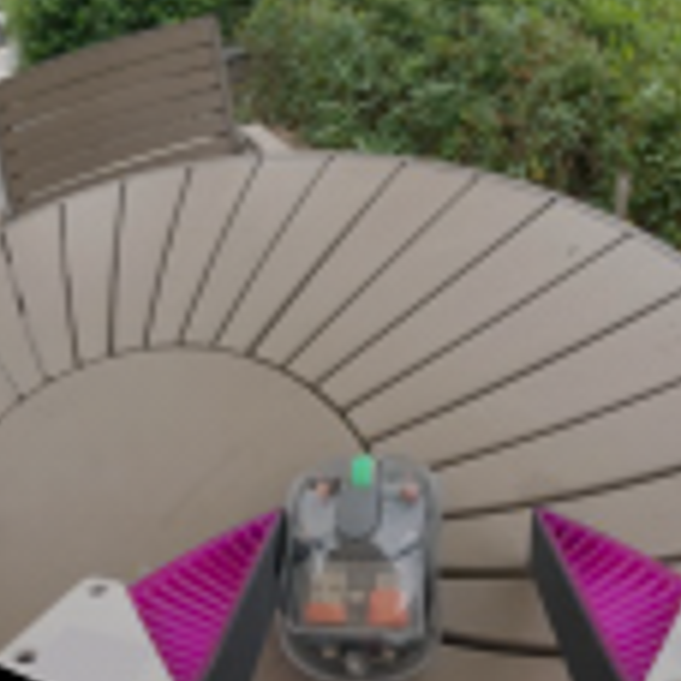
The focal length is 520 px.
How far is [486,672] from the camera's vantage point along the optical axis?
0.161 metres

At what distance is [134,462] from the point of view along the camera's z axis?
0.247m

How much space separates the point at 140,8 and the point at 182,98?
8.476ft

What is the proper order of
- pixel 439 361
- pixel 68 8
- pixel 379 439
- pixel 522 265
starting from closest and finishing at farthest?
pixel 379 439 → pixel 439 361 → pixel 522 265 → pixel 68 8

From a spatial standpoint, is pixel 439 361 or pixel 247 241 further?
pixel 247 241

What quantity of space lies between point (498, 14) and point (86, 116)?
64.25 inches

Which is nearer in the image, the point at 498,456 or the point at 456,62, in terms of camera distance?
the point at 498,456

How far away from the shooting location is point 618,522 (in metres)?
0.199

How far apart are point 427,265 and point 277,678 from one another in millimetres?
271

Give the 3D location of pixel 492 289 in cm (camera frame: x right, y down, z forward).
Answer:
(9.8, -3.3, 32.8)

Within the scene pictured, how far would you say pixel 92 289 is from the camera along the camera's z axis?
14.33 inches

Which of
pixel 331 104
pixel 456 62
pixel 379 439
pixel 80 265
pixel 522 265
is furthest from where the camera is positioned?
pixel 331 104

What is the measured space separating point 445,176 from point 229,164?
0.715ft

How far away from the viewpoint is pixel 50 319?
0.341 m

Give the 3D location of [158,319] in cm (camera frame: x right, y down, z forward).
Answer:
(-12.1, -1.3, 33.0)

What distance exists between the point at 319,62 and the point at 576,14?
3.911ft

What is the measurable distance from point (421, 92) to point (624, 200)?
1.050 metres

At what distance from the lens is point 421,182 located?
448 mm

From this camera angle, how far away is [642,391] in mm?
252

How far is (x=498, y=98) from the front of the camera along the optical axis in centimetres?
173.5

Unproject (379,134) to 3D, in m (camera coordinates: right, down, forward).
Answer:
(0.157, -0.926, 2.228)

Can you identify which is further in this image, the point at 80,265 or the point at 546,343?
the point at 80,265

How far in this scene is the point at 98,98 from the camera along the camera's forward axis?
858 mm
